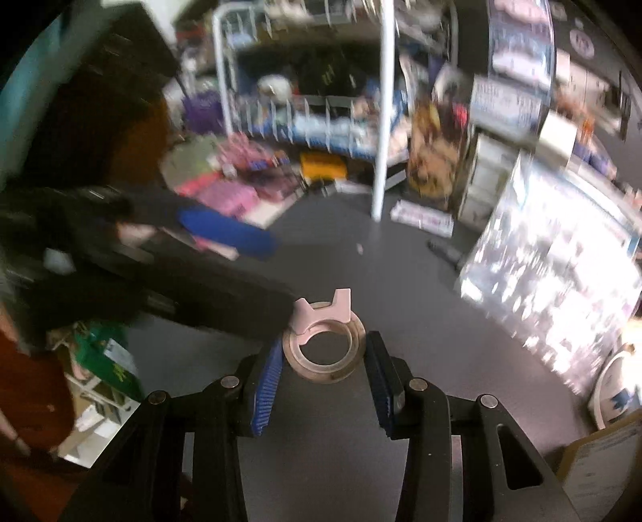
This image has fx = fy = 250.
Give me the range from the camera to the surface at x=420, y=78. -> 10.6 inches
I'd like the distance from the camera to the surface at x=462, y=169. -> 10.4 inches
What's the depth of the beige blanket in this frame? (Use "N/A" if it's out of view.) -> N/A
Depth-wise, the surface at x=178, y=205 or the pink cat-ear dispenser: which comes first? (Use "N/A" if it's out of view.) -> the surface at x=178, y=205
Estimate, in the real 3D scene, the distance from the surface at x=328, y=370 to the dark table at pixel x=421, y=289. (Use "N/A" if it's out of view.) -> 6.0 inches
